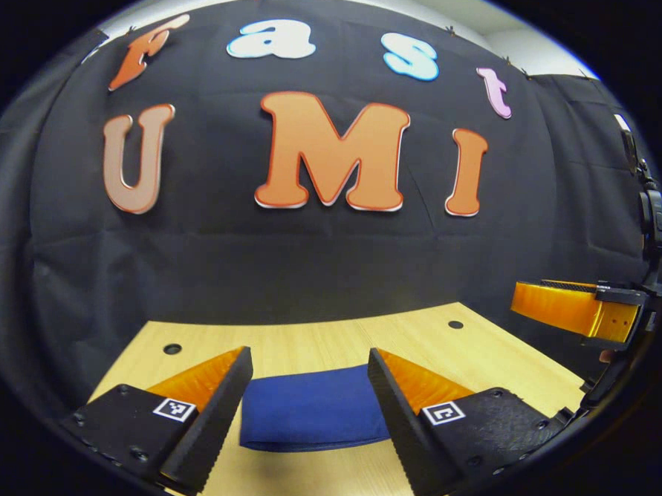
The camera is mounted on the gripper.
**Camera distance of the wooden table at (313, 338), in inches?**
About 23.9 in.

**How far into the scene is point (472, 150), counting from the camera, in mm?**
596 mm from the camera.

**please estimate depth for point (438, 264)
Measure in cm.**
Roughly 71.5 cm from the viewpoint.

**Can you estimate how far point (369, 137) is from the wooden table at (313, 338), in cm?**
Roughly 61.0 cm in a straight line.

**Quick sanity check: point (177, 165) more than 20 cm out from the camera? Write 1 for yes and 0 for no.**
1

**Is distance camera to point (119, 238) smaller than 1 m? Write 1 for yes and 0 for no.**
1

